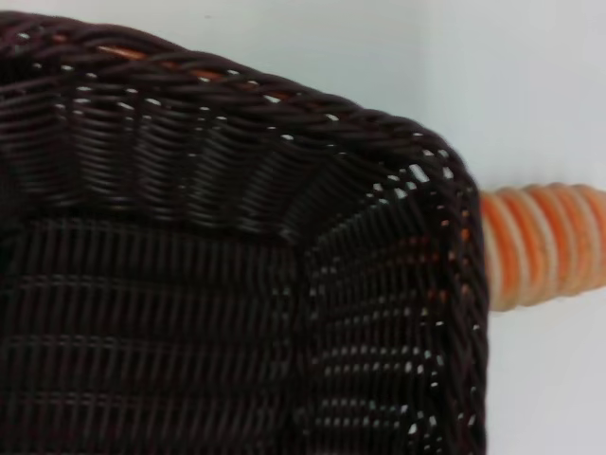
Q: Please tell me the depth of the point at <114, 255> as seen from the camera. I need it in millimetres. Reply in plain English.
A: It's roughly 276 millimetres from the lens.
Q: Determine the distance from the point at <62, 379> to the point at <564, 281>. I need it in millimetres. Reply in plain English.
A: Close to 248 millimetres.
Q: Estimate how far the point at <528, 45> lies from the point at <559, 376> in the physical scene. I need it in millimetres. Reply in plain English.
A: About 208 millimetres apart.
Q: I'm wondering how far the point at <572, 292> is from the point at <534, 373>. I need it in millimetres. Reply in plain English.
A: Straight line: 55 millimetres.
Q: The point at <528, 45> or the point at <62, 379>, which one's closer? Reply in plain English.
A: the point at <62, 379>
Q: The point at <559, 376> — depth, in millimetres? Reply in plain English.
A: Looks like 335 millimetres.
